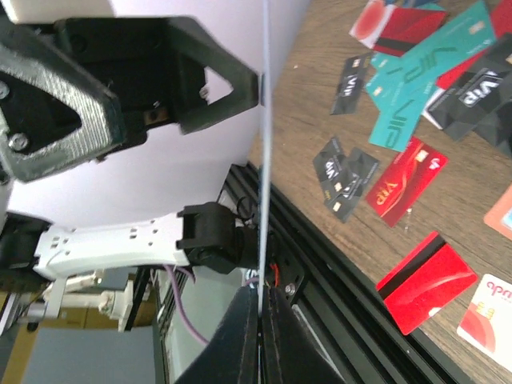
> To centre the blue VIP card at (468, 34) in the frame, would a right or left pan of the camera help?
right
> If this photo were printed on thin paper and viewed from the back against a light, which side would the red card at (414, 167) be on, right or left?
left
